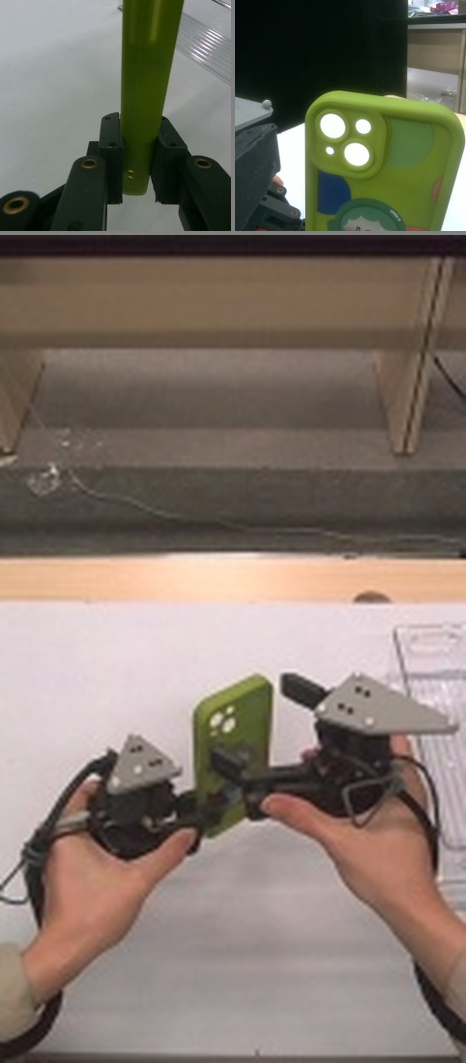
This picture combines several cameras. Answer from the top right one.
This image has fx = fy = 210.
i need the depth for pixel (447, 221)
231 mm

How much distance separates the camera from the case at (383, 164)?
98 mm

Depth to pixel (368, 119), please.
93 mm

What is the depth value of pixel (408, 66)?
1988 mm

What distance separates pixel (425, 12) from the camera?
1809 mm

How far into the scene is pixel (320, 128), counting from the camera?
102 mm

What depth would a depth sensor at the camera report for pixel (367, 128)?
95 mm

